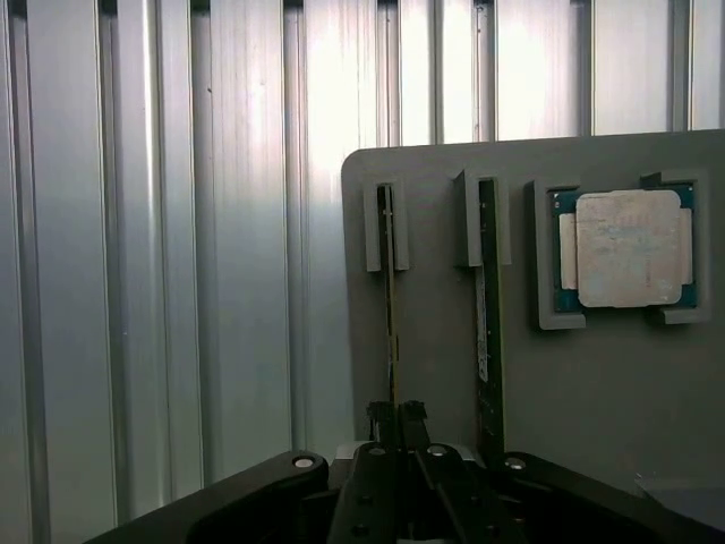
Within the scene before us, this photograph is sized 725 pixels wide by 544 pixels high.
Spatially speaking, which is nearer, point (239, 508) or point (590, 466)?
point (239, 508)

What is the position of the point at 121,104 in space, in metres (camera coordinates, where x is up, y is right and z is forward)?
(0.075, -0.104, 0.191)

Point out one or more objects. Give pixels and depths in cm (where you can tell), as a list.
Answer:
- ram (392, 307)
- square silver processor (628, 247): 16.4 cm
- larger green card (488, 330): 16.4 cm
- grey holder (431, 181): 18.0 cm

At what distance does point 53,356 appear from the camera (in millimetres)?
194

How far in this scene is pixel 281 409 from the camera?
0.627 feet

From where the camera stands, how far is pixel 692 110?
18.1cm

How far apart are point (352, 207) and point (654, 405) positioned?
0.479 feet

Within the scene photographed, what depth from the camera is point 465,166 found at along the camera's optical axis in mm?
179

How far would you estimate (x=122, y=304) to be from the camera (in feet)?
0.634

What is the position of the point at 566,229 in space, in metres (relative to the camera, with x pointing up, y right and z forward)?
(0.018, 0.076, 0.165)

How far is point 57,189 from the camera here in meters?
0.192

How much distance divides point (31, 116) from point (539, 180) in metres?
0.216

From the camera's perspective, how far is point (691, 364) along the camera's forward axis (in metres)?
0.177

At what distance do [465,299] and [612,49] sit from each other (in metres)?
0.120

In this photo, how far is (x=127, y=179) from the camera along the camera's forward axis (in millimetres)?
191

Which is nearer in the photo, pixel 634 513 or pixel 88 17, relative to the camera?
pixel 634 513

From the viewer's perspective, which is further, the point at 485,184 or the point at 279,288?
the point at 279,288

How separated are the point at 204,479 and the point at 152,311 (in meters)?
0.077
